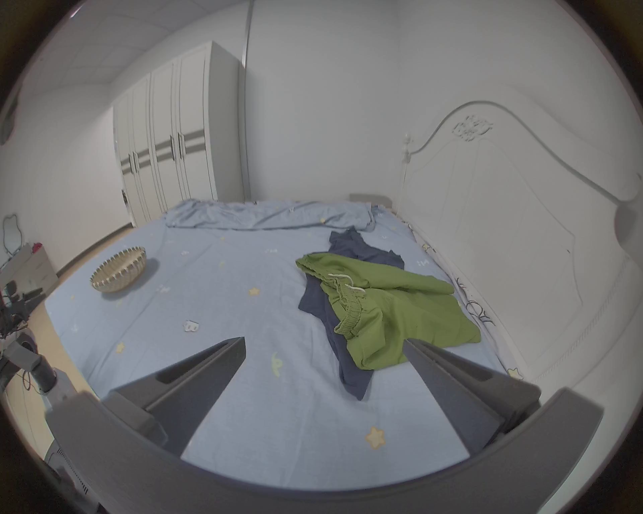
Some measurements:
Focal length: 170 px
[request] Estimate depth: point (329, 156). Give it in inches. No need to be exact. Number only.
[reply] 62
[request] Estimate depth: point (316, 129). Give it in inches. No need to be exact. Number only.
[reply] 57
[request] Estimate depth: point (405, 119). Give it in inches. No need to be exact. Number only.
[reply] 51
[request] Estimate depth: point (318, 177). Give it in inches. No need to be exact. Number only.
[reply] 66
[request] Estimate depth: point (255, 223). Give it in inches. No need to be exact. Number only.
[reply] 34
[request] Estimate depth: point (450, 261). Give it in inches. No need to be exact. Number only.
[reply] 23
